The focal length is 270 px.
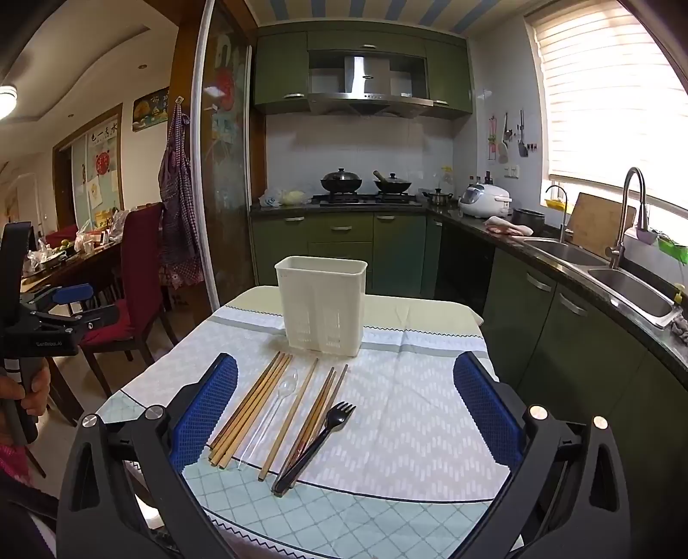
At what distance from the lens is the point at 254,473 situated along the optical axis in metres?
0.238

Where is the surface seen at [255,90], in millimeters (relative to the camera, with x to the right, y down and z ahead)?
(-652, -1464, 1524)

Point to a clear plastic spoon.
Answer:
(268, 416)

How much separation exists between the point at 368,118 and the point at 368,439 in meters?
2.392

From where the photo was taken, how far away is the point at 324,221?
1.813 metres

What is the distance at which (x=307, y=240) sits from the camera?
6.112 ft

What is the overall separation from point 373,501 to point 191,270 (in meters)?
1.424

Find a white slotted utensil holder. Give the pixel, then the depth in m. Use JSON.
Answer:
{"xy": [320, 305], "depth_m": 0.417}

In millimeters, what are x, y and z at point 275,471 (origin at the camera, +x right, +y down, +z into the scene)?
(-77, 218, 245)

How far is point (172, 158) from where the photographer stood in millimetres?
1055

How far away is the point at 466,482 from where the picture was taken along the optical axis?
0.213 meters

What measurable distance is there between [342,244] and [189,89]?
146.3 cm

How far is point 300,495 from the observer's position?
0.711 ft

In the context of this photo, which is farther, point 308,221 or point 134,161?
point 134,161

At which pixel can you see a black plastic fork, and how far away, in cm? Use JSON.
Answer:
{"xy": [318, 437], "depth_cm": 28.8}

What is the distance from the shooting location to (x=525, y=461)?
0.043 m

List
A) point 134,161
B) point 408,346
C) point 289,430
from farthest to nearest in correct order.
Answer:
1. point 134,161
2. point 408,346
3. point 289,430

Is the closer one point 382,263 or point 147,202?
point 382,263

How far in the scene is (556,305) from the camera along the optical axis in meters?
0.629

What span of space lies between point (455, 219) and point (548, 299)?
2.694ft
